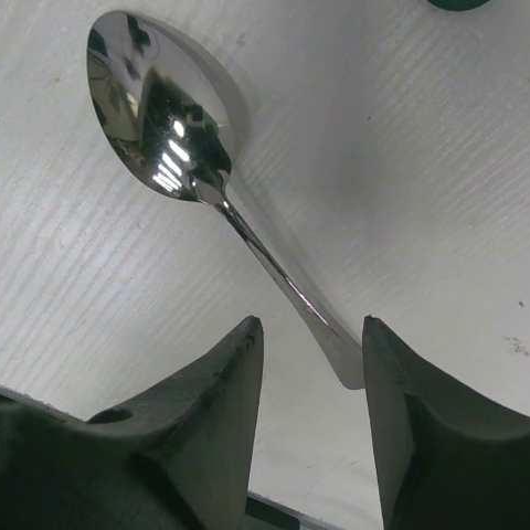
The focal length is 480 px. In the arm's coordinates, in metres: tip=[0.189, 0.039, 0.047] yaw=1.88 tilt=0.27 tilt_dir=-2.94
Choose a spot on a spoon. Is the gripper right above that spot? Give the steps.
Spoon: at (161, 113)
Going straight down, the gripper lands at: (310, 261)
Gap right in the image: about -0.043 m
Gap up in the image: about 0.059 m
Image right, in the arm's axes = (cos(yaw), sin(yaw)) = (cos(1.88), sin(1.88)) = (-0.304, 0.953)
Image up, in the arm's axes = (-sin(yaw), cos(yaw)) = (-0.953, -0.304)
Move = gap right * image right + gap up * image up = -0.043 * (-0.304, 0.953) + 0.059 * (-0.953, -0.304) = (-0.043, -0.059) m
Target = tip + move = (0.189, 0.039) + (-0.043, -0.059) = (0.146, -0.020) m
Distance to move = sqrt((-0.043)^2 + (-0.059)^2) = 0.073 m
Lined up (within 0.02 m)? 0.073 >= 0.02, so no
